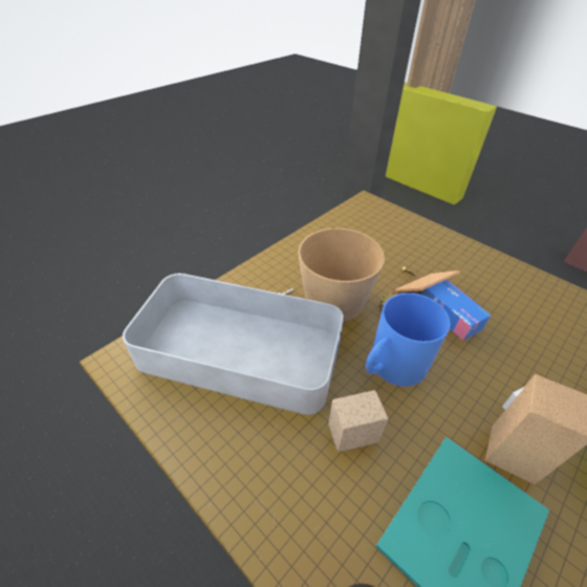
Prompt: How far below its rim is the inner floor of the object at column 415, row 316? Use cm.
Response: 11

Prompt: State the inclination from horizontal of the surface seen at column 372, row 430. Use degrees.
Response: 90

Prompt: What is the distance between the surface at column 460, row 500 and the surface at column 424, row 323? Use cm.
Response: 25

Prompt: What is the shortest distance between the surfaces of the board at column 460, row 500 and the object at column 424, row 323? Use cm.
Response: 9

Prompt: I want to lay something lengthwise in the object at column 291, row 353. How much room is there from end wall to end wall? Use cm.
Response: 31

